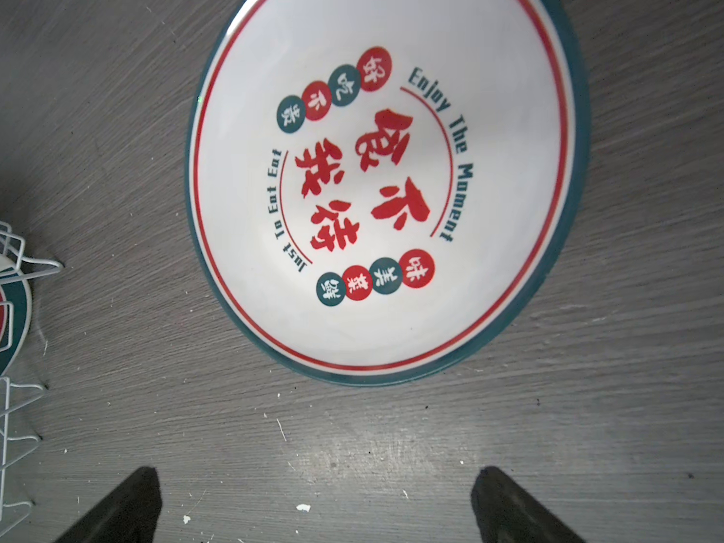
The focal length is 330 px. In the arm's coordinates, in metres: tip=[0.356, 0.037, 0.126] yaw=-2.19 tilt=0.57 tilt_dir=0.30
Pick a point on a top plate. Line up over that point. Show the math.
Top plate: pixel (390, 143)
Where the gripper would land: (396, 385)
Gap right in the picture ≈ -0.011 m
Gap up in the picture ≈ 0.114 m
Picture right, in the arm's axes = (cos(yaw), sin(yaw)) = (cos(-2.19), sin(-2.19)) = (-0.580, -0.814)
Picture up, in the arm's axes = (-sin(yaw), cos(yaw)) = (0.814, -0.580)
Move = gap right × picture right + gap up × picture up = -0.011 × (-0.580, -0.814) + 0.114 × (0.814, -0.580) = (0.099, -0.057) m
New position = tip + move = (0.356, 0.037) + (0.099, -0.057) = (0.455, -0.020) m
Length of the move = √(0.099² + (-0.057)²) = 0.114 m
Already lined up (within 0.02 m)? 0.114 ≥ 0.02, so no
